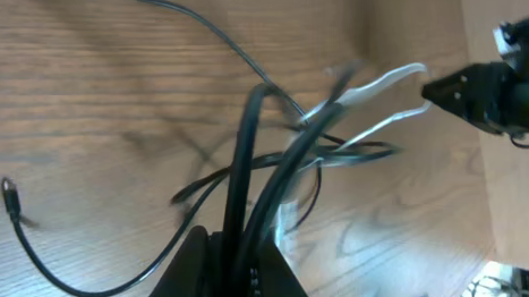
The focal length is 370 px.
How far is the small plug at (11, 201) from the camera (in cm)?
29.3
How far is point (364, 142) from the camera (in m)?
0.575
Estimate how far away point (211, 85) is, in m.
0.407
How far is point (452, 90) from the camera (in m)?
0.436
